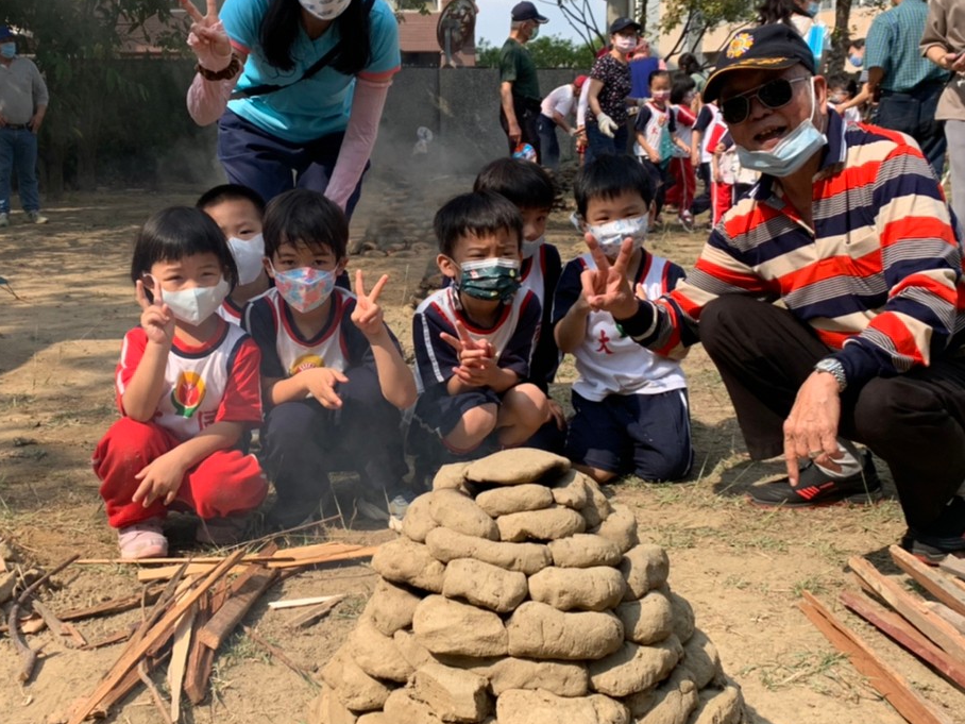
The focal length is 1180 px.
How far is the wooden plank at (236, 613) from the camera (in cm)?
302.0
